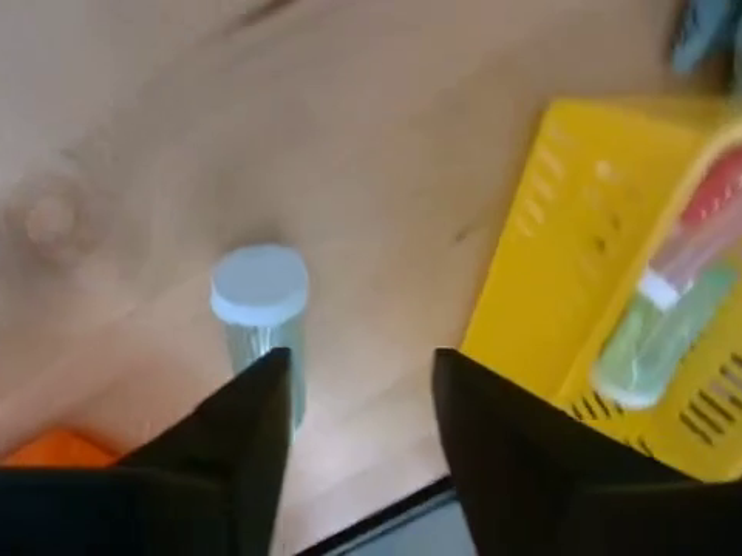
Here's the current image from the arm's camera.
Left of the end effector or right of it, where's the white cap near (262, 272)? left
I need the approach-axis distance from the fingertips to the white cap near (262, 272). 48 mm
